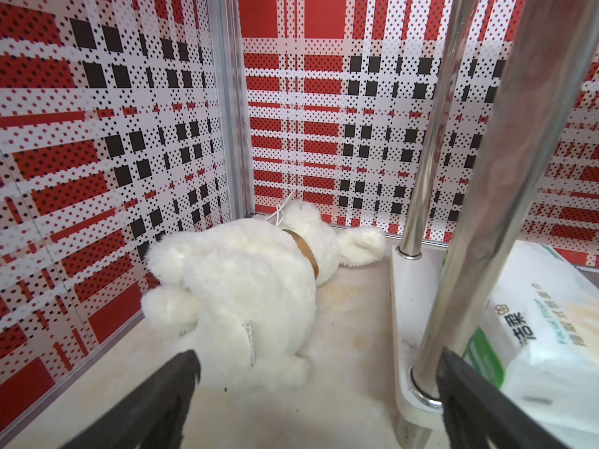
**Question:** Would the spot at pixel 72,167 be farther from the viewpoint than the chrome leg at 495,195?
**Answer:** yes

**Question:** Give the depth of the spot at pixel 202,299 relative to the camera. [cm] Digits only.
**Answer:** 19.5

**Question:** How far into the scene is the white plush toy at 246,280, counting from the camera in cm? Digits only.
**Answer:** 19.6

**Question:** What depth does the camera see the spot at pixel 29,162 at in cm? Digits only.
**Answer:** 23.9

**Question:** How far off is the white plush toy at 246,280 from the spot at pixel 543,203 in cm? Digits only.
**Answer:** 54.1

